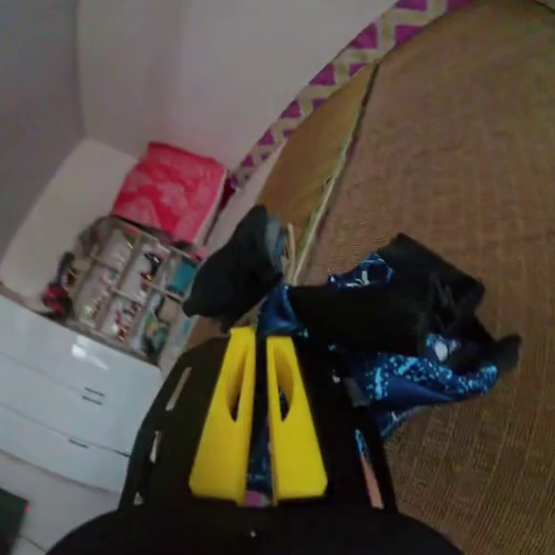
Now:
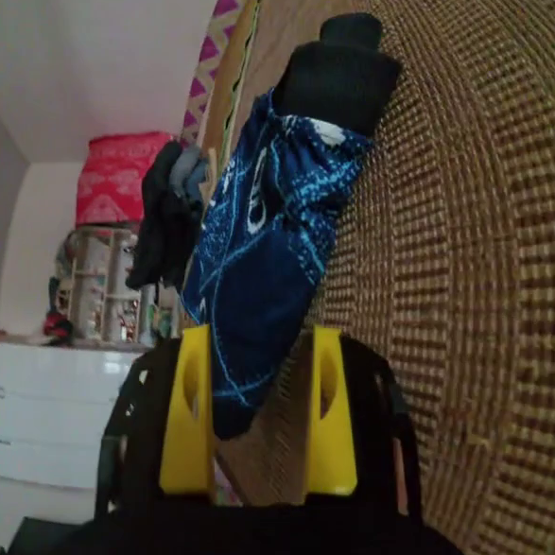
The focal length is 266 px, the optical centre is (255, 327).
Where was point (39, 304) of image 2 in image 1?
[45, 272]
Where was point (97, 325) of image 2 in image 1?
[95, 314]
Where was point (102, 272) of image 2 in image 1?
[117, 267]
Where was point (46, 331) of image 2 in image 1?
[45, 300]
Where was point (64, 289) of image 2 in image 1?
[76, 268]
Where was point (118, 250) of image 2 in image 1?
[138, 252]
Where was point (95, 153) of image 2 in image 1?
[152, 156]
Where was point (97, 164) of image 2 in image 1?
[150, 168]
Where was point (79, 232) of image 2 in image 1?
[110, 221]
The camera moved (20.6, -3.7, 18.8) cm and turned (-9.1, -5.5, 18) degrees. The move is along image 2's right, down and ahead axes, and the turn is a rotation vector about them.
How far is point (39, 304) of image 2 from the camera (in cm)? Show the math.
Match in image 1: (45, 272)
Lens distortion: too large to triangulate
Depth ≈ 293.4 cm
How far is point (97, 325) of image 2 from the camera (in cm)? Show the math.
Match in image 1: (95, 314)
Lens distortion: too large to triangulate
Depth ≈ 312.0 cm
